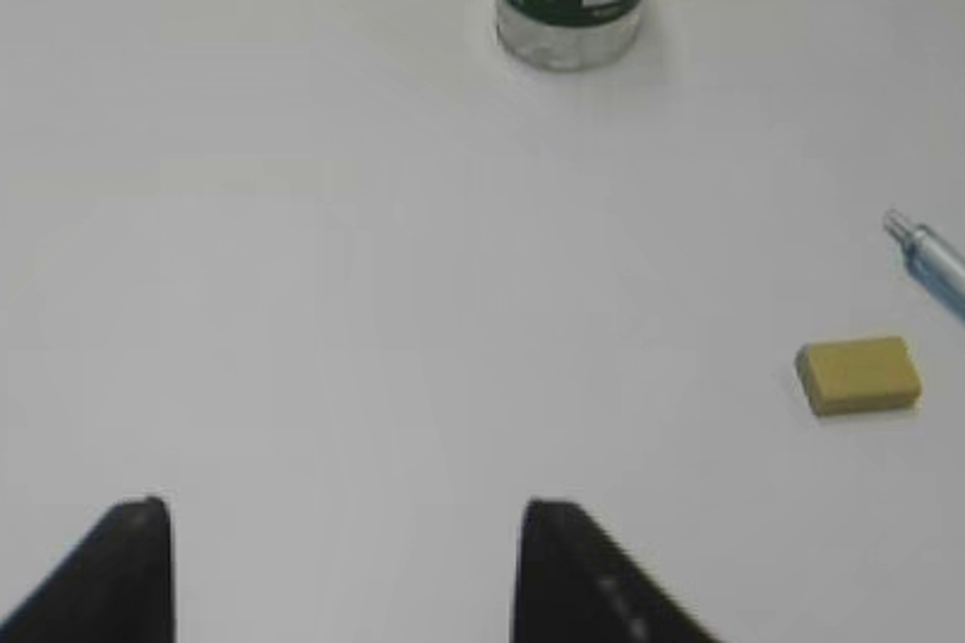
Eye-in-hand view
Which edge of the image, left or right, is the gripper closer to than the yellow eraser is? Return JSON.
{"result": "left"}
After mirroring the image left-to-right, on which side of the gripper, right or left, would the yellow eraser sit? Return JSON.
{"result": "left"}
